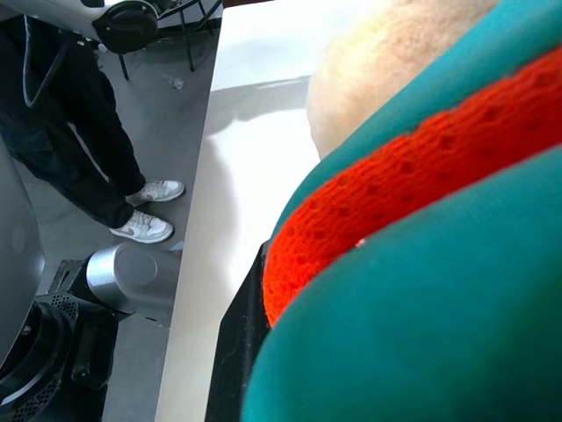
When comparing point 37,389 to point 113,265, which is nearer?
point 37,389

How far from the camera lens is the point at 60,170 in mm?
883

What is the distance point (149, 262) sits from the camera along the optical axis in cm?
39.2

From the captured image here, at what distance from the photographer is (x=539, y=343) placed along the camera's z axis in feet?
0.158

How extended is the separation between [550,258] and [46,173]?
3.454ft

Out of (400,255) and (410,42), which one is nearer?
(400,255)

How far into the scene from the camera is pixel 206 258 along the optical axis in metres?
0.311

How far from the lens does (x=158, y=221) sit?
3.523 ft

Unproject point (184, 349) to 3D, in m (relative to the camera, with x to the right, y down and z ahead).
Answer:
(-0.069, 0.104, 0.259)

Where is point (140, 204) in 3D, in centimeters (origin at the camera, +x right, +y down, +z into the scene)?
(-45.6, -2.2, 115.8)

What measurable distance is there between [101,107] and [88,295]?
0.750 meters

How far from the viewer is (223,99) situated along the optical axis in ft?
1.498

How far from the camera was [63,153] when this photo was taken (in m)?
0.864

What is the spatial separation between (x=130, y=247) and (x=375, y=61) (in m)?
0.356

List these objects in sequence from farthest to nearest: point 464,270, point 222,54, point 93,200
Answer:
point 93,200, point 222,54, point 464,270

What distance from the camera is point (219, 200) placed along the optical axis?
350mm

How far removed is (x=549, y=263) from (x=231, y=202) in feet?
1.012

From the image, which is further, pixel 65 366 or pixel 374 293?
pixel 65 366

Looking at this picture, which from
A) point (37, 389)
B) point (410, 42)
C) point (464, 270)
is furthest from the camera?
point (37, 389)

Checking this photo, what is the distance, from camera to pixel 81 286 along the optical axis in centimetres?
35.3

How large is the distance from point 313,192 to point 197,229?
0.943 ft

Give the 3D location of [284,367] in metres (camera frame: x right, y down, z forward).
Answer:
(0.001, 0.026, 0.057)

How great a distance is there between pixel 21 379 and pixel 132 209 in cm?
86.5
